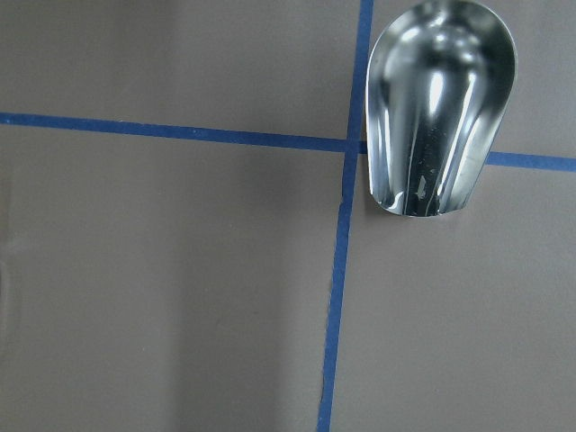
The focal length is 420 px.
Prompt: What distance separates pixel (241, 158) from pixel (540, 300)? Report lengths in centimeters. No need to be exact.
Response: Best guess: 25 centimeters.

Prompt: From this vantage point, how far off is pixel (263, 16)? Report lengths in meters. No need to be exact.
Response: Depth: 0.33 meters.

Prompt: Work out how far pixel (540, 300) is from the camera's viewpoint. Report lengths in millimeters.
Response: It's 315 millimeters away.

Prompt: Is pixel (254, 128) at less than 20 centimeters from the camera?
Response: No.

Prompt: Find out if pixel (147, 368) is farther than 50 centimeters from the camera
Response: No.

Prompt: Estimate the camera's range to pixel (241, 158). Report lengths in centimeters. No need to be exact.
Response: Maybe 33 centimeters.

